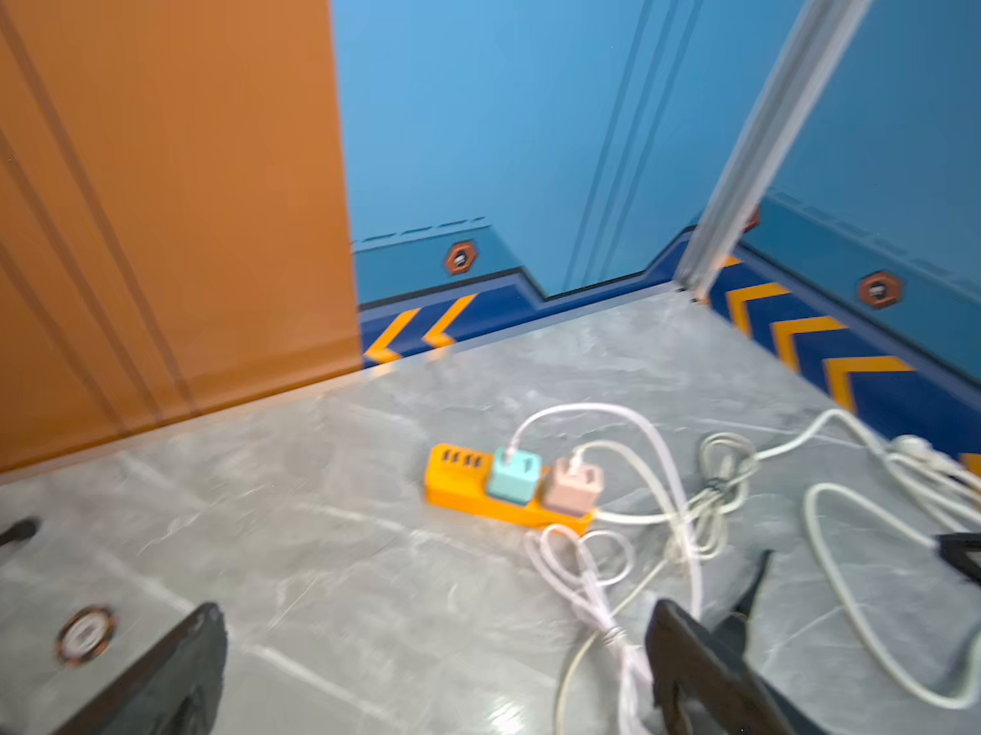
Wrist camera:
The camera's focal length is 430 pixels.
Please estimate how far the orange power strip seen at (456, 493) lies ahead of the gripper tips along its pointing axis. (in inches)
10.1 inches
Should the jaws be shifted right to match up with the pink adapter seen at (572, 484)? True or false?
true
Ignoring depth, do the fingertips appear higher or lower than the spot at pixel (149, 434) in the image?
lower
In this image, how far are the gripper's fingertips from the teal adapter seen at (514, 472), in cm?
28.4 centimeters
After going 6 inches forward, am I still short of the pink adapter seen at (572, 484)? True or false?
true
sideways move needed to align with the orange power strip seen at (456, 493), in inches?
right 0.6 inches
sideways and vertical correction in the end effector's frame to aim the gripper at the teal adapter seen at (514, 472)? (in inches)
right 2.5 inches, then down 5.7 inches
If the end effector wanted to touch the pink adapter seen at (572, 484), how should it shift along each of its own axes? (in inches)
right 4.4 inches, then down 5.9 inches, then forward 8.8 inches
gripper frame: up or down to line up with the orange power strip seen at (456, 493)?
down
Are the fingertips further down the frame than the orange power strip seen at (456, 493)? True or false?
true
